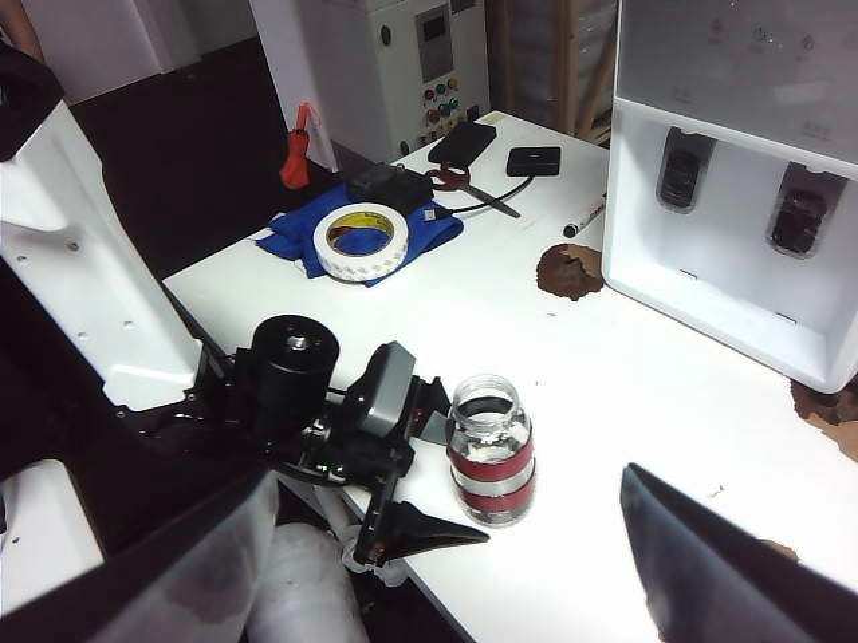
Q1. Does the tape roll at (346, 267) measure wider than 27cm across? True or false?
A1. false

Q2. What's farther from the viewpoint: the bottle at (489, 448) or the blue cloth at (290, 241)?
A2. the blue cloth

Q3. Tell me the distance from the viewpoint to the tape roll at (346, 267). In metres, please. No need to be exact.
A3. 0.71m

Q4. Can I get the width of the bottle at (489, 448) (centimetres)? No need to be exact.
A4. 6cm

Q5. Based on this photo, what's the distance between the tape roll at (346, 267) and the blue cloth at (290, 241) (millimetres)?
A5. 132mm

